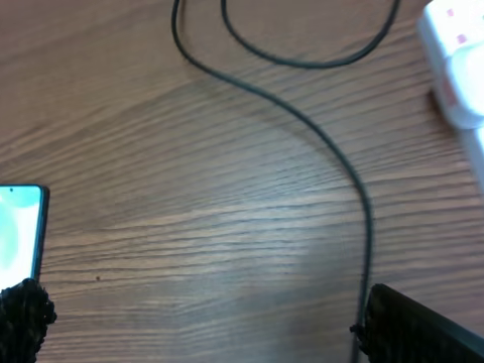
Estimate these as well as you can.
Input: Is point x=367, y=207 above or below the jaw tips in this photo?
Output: above
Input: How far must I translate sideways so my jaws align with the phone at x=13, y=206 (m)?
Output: 0.191 meters to the left
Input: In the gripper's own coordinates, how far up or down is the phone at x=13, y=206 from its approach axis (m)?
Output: 0.083 meters down
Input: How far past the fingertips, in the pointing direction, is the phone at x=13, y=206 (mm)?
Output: 203 millimeters
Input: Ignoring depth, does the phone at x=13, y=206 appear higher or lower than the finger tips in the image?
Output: higher
